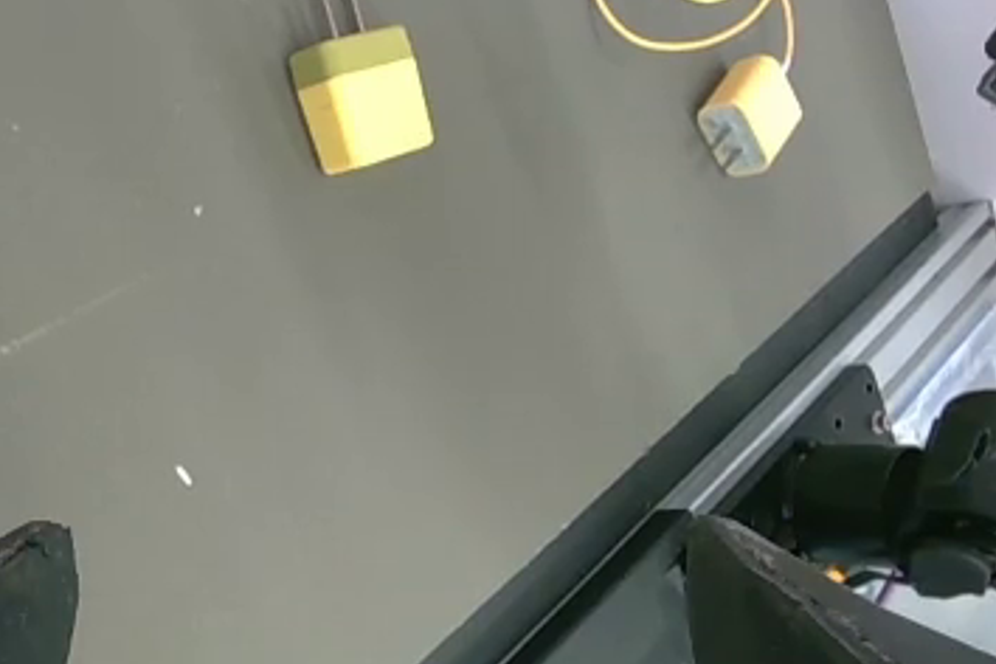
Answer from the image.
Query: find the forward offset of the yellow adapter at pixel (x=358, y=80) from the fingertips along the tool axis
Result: around 25.2 centimetres
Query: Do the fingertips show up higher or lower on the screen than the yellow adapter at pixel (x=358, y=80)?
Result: lower
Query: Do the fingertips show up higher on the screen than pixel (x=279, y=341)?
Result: no
